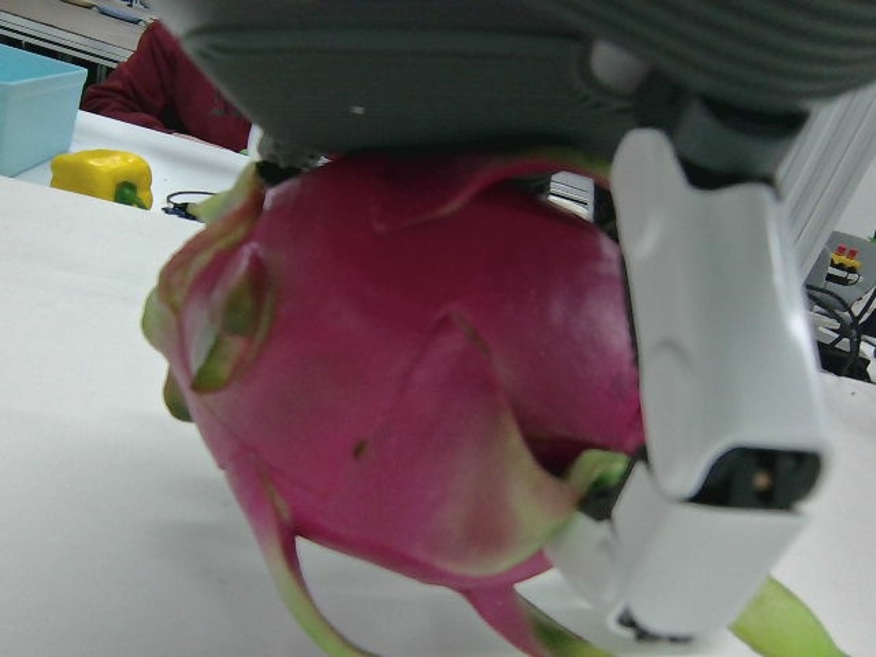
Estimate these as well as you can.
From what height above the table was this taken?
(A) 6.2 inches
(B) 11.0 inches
A
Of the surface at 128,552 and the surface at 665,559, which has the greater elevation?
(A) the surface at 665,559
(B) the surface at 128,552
A
